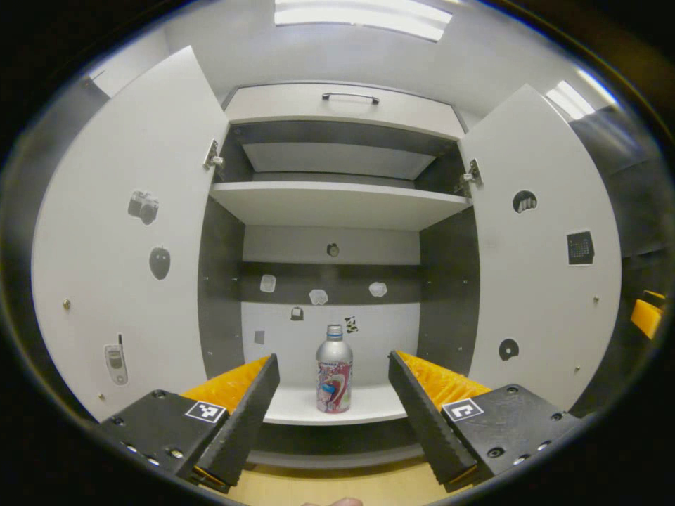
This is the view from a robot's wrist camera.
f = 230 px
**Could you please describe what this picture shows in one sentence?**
A wide-angle view shows a two-jawed gripper in front of a white and dark grey cabinet with its doors open, with a silver bottle bearing a colourful design standing inside and several greyscale stickers on the surfaces.

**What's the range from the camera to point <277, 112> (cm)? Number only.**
33.8

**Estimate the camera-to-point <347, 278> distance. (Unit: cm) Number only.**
55.5

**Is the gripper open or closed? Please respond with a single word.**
Open

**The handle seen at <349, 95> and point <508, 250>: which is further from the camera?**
handle seen at <349, 95>

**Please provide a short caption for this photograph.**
Bottle inside an open cabinet

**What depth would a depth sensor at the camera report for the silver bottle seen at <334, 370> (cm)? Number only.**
29.5

